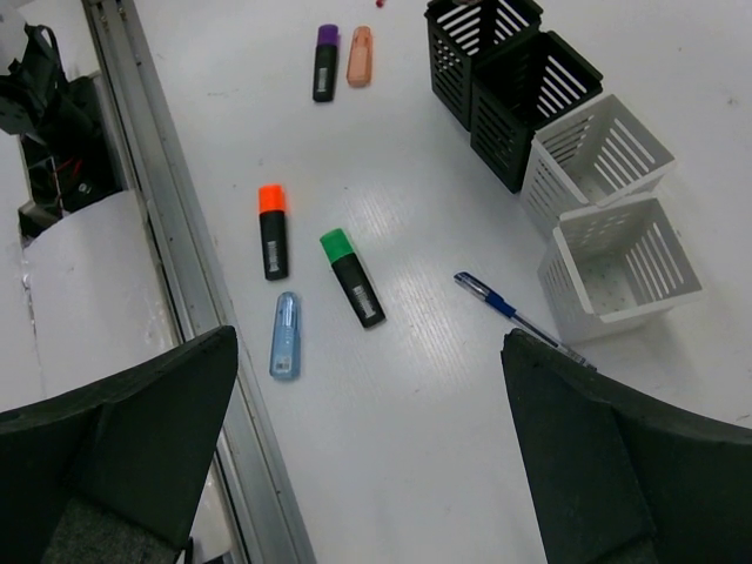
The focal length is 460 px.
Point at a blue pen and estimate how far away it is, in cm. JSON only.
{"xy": [463, 279], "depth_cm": 43.8}
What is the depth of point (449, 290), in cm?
44.3
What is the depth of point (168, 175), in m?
0.543
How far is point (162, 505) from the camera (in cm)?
10.1
